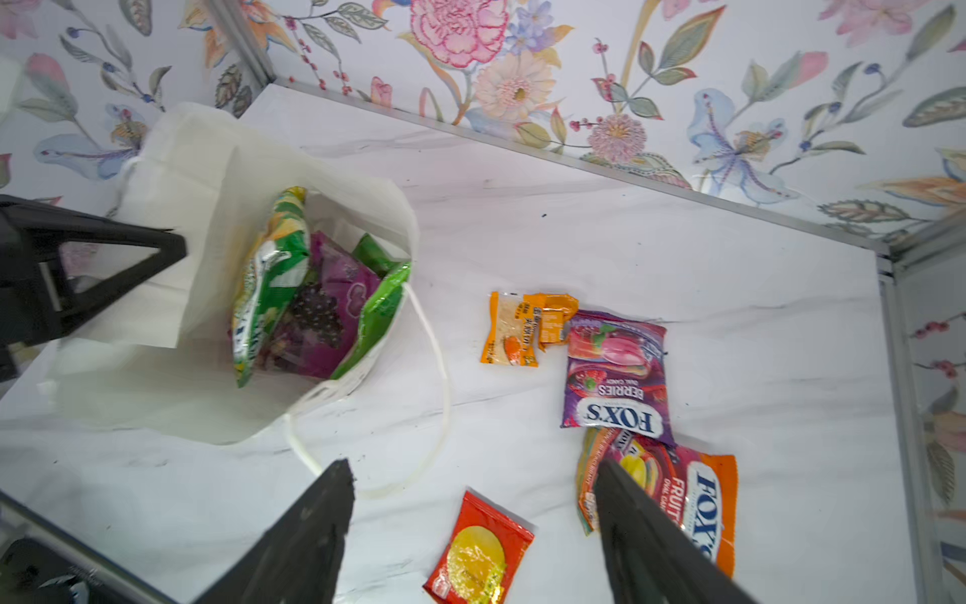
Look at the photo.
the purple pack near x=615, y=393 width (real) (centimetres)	11.6
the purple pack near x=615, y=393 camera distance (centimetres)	40.1
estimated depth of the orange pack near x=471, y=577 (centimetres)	35.2
